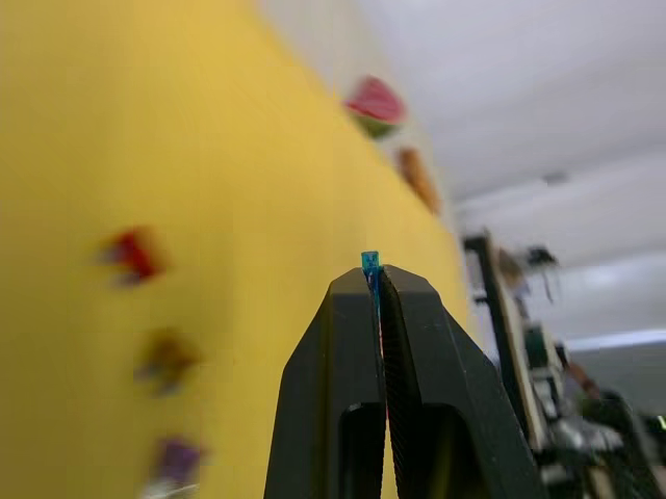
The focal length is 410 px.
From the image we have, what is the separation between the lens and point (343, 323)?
70mm

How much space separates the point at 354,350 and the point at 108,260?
0.11m

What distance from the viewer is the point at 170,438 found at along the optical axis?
139 millimetres

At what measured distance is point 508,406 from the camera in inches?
2.38

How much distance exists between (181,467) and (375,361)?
4.38 inches

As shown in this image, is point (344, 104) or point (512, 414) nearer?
point (512, 414)

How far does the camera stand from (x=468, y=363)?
2.55 inches

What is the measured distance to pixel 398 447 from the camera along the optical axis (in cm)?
6.9

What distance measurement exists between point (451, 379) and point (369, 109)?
0.45m

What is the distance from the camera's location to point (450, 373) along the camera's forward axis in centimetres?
6.2

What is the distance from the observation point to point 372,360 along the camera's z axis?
0.210 ft

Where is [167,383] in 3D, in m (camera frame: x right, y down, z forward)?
(-0.059, 0.046, 0.143)

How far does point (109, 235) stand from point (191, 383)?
0.200ft

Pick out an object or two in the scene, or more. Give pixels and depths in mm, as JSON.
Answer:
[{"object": "blue fuse", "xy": [369, 259], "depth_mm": 101}]

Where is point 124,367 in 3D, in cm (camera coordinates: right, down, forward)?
(-6.8, 3.8, 13.2)

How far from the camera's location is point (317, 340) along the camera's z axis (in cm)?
7.1
